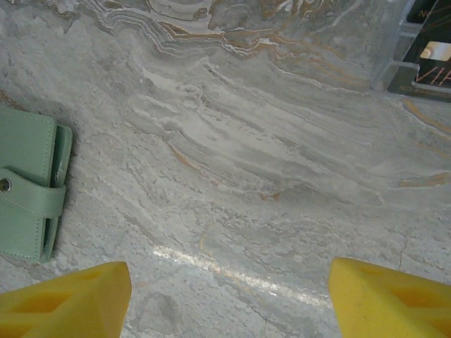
In the left-right direction, the card holder located at (28, 190) is displaced from the claw by 13.2 cm left.
The distance from the camera to the card holder located at (28, 190) comes out to 18.1 cm.
